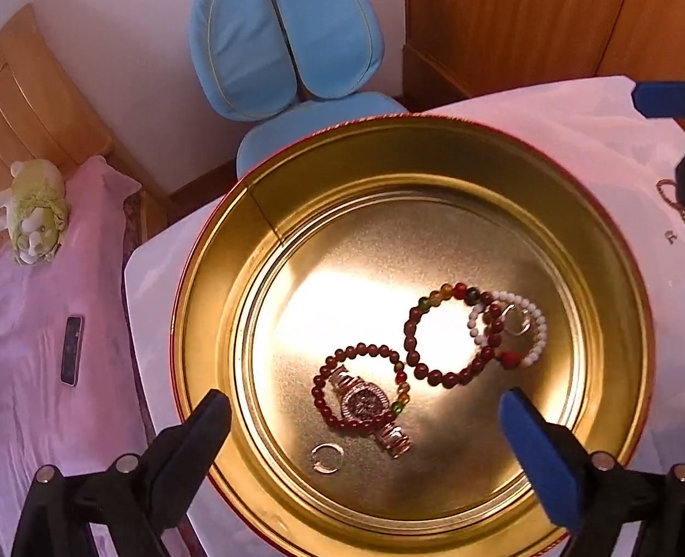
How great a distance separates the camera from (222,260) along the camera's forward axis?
0.681ft

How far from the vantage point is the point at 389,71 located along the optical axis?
1.152m

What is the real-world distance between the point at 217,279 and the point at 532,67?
825 millimetres

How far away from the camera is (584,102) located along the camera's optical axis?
30.7cm

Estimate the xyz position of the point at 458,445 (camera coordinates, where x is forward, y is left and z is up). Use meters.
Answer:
(0.187, -0.074, -0.107)

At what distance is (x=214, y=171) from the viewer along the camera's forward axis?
1251 millimetres

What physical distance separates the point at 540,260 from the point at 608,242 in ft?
0.235

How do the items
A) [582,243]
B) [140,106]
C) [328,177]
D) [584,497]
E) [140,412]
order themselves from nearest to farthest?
1. [584,497]
2. [582,243]
3. [328,177]
4. [140,412]
5. [140,106]

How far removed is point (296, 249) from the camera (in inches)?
10.13

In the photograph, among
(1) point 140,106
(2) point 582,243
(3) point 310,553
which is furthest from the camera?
(1) point 140,106

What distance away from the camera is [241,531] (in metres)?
0.184

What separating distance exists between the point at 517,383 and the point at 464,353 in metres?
0.044

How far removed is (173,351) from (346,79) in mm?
806

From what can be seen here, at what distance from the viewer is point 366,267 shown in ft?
0.805

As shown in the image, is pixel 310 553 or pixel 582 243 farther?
pixel 582 243

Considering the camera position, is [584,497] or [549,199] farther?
[549,199]

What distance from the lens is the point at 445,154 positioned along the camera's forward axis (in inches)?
8.77

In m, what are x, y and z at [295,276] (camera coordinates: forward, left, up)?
(0.250, 0.035, 0.002)

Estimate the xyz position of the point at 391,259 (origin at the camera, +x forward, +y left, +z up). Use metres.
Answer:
(0.245, -0.036, 0.014)

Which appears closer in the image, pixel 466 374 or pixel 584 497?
pixel 584 497

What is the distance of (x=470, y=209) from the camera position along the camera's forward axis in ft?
0.824

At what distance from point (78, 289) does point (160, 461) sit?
74.7cm

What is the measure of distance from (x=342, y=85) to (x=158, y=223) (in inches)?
29.73
